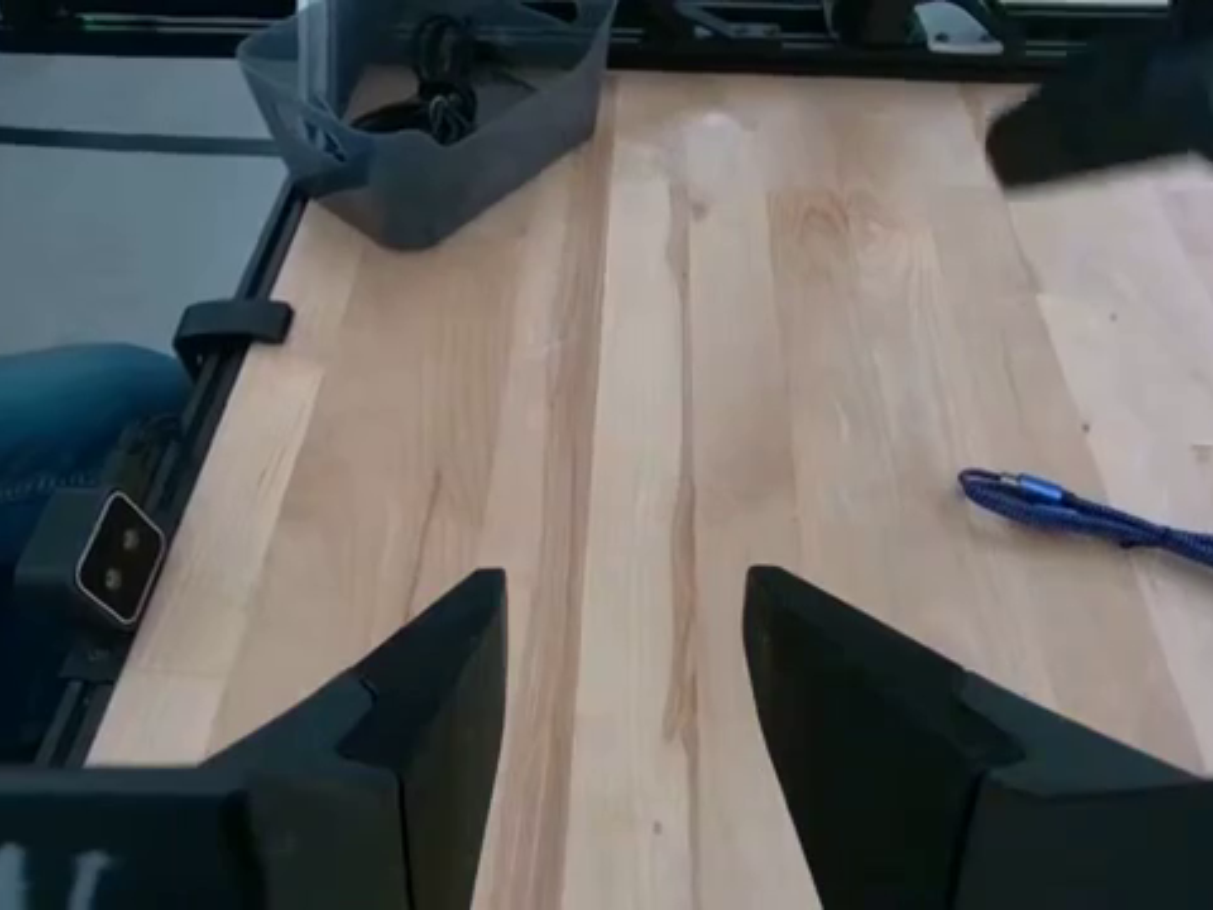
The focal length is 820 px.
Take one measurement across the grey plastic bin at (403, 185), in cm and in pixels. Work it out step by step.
Physical span ≈ 19.3 cm
Opposite edges: (269, 125), (592, 125)
Apparent span = 592 − 269 = 323 px
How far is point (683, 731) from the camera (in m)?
0.31
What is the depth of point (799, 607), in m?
0.09
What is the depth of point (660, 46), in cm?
55.8
